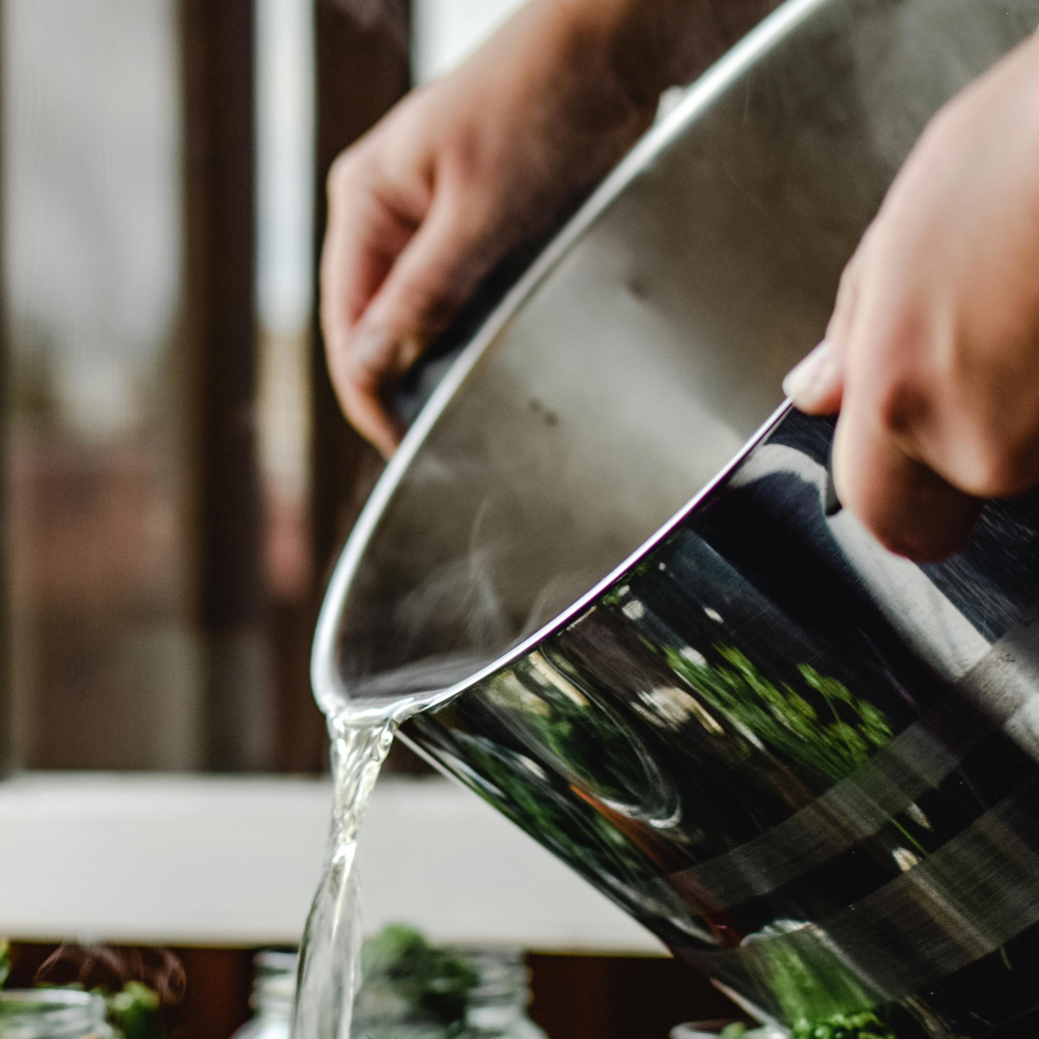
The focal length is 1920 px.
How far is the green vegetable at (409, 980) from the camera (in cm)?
82.4
